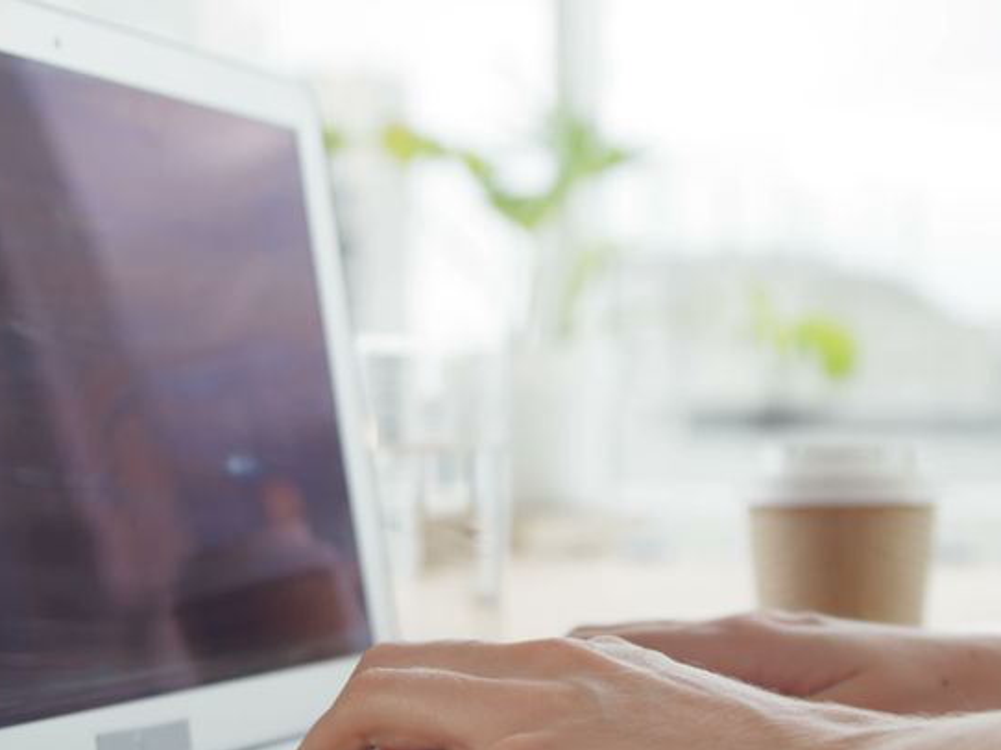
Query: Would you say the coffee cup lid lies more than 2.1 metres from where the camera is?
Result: No
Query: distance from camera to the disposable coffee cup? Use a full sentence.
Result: The z-distance from the camera to the disposable coffee cup is 1.33 metres.
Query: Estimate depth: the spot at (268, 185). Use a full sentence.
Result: From the lens, the spot at (268, 185) is about 1.24 metres away.
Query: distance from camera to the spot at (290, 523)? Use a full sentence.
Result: The camera is separated from the spot at (290, 523) by 1.20 metres.
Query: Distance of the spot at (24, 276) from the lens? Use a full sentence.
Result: The spot at (24, 276) is at a depth of 1.03 metres.
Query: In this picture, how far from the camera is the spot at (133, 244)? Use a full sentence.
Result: Along the camera's viewing axis, the spot at (133, 244) is 1.12 metres out.
